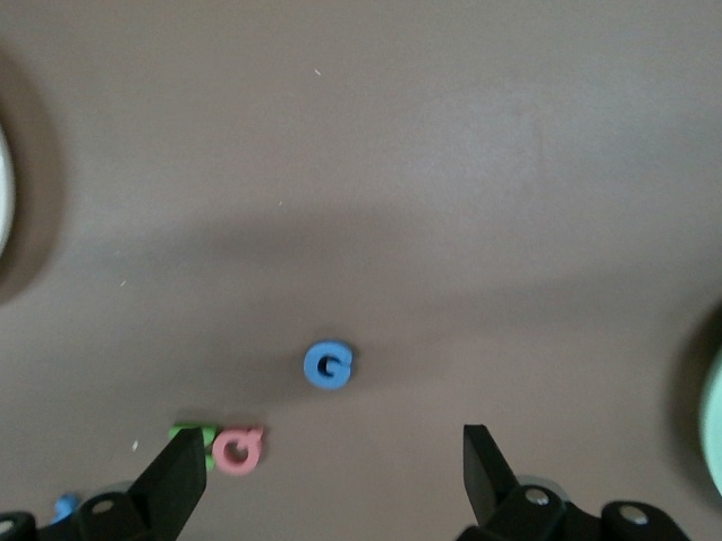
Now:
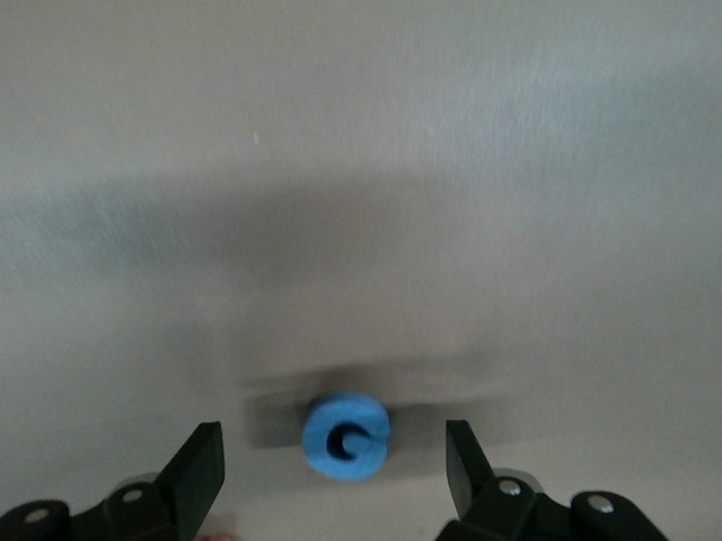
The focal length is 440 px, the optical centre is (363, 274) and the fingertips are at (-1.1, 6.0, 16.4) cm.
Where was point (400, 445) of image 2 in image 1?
[360, 369]
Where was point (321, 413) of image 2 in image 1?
[314, 349]
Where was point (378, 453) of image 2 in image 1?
[345, 373]
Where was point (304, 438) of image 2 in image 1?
[304, 364]
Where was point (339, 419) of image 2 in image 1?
[324, 353]
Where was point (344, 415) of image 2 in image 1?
[327, 351]
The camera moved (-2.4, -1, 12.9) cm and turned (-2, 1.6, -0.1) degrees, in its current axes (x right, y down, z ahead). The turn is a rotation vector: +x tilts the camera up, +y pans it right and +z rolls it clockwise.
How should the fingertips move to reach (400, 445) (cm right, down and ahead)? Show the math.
Match in image 1: (360, 369)
Lens distortion: small
With the camera's turn undone = (360, 369) rotated by (2, -1.6, 0.1) degrees = (348, 353)
Disparity in y = 353 - 445 = -92 px
Pixels from centre = 353 - 274 = 79 px
Depth = (focal length × move down - pixels from centre × move ahead) / disparity = (440 × (-1) - 79 × 12.9) / (-92) = (-440 - 1019.1) / (-92) = -1459.1 / (-92) = 15.9 cm
Right of the camera = (x - centre x) × depth / focal length = (400 - 363) × 15.9 / 440 = 1.3 cm
Down from the camera = (y - centre y) × depth / focal length = (445 - 274) × 15.9 / 440 = 6.2 cm
Offset = (right, down, depth) - fingertips = (1.3, 6.2, 15.9) - (-1.1, 6.0, 16.4) = (2.4, 0.2, -0.5) cm
Between the fingers? maybe
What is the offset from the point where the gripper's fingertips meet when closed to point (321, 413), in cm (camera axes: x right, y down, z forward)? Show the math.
Match in image 1: (314, 349)
Lens distortion: small
With the camera's turn undone = (314, 349) rotated by (2, -1.6, 0.1) degrees = (302, 333)
Disparity in y = 333 - 413 = -80 px
Pixels from centre = 333 - 274 = 59 px
Depth = (focal length × move down - pixels from centre × move ahead) / disparity = (440 × (-1) - 59 × 12.9) / (-80) = (-440 - 761.1) / (-80) = -1201.1 / (-80) = 15.0 cm
Right of the camera = (x - centre x) × depth / focal length = (321 - 363) × 15.0 / 440 = -1.4 cm
Down from the camera = (y - centre y) × depth / focal length = (413 - 274) × 15.0 / 440 = 4.7 cm
Offset = (right, down, depth) - fingertips = (-1.4, 4.7, 15.0) - (-1.1, 6.0, 16.4) = (-0.3, -1.3, -1.4) cm
Between the fingers? maybe
